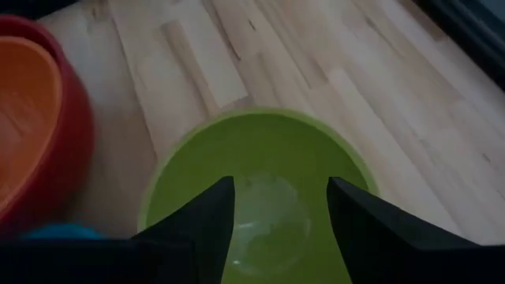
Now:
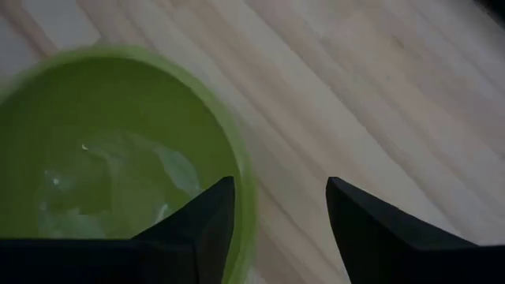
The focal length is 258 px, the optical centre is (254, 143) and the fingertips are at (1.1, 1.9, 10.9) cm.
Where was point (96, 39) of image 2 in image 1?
[244, 96]
